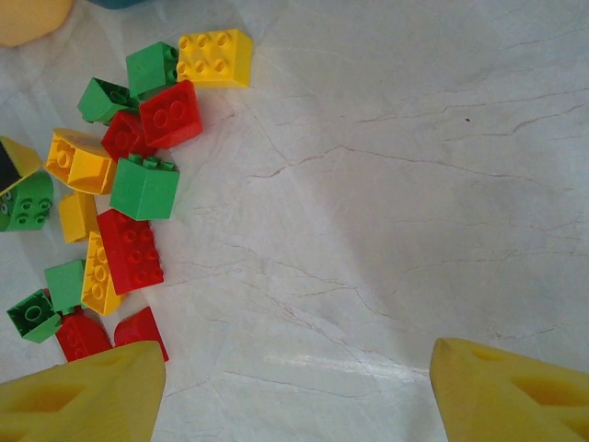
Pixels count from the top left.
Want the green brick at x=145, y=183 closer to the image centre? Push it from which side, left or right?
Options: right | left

left

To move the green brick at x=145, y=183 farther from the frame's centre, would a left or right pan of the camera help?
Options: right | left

right

